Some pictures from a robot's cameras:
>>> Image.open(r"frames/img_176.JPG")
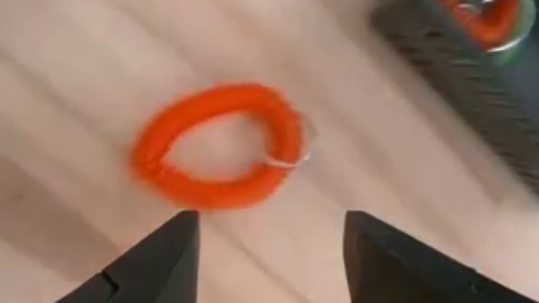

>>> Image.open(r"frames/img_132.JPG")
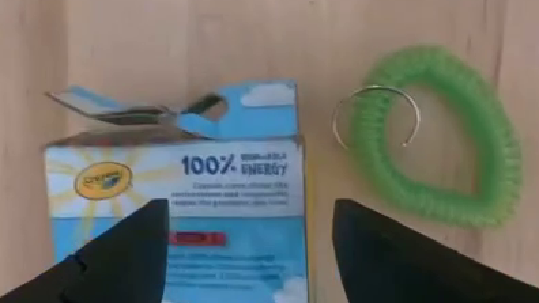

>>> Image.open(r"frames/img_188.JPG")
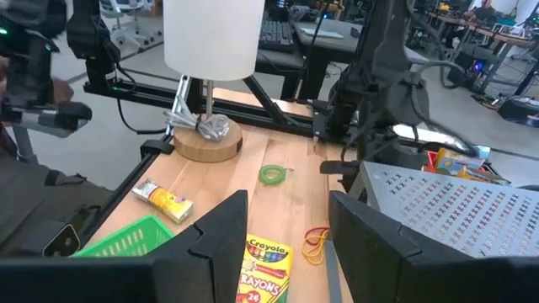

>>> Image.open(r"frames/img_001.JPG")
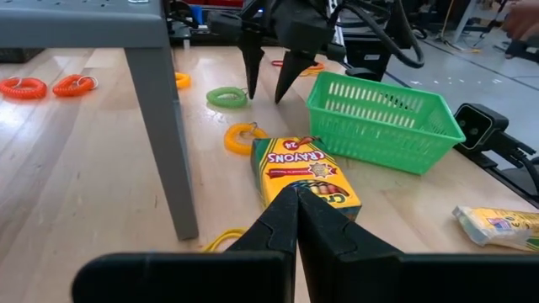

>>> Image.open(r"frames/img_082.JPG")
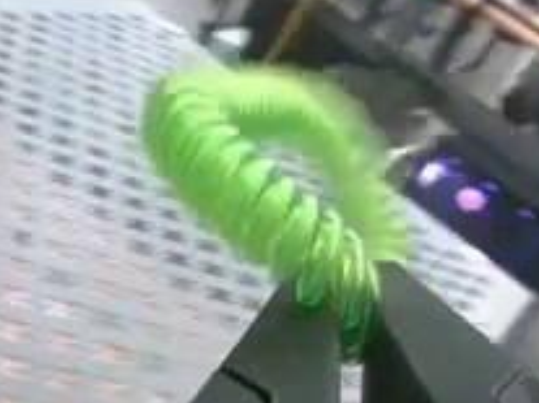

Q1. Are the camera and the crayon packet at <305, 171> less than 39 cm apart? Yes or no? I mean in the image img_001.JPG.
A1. Yes.

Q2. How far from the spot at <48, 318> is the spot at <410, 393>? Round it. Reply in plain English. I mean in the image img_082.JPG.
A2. Straight-line distance, the spot at <410, 393> to the spot at <48, 318>: 38 cm.

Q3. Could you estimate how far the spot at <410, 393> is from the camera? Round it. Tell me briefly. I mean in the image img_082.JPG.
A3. The camera depth at the spot at <410, 393> is 8 cm.

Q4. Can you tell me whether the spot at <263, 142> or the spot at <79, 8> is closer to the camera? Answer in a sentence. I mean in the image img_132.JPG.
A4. Of the spot at <263, 142> and the spot at <79, 8>, nearest the camera position is the spot at <263, 142>.

